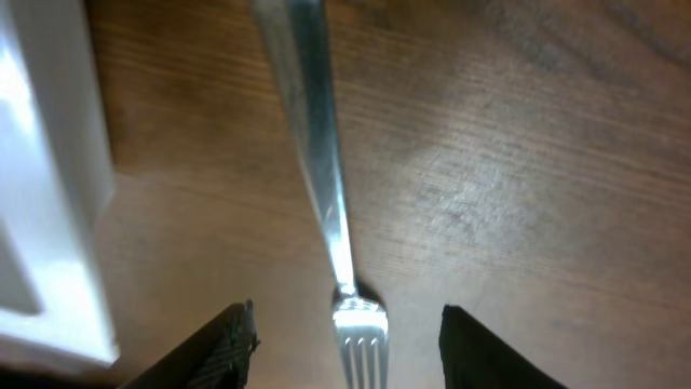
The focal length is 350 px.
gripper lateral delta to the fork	0.5 in to the left.
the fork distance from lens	3.6 in.
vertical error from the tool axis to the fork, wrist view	2.9 in up.
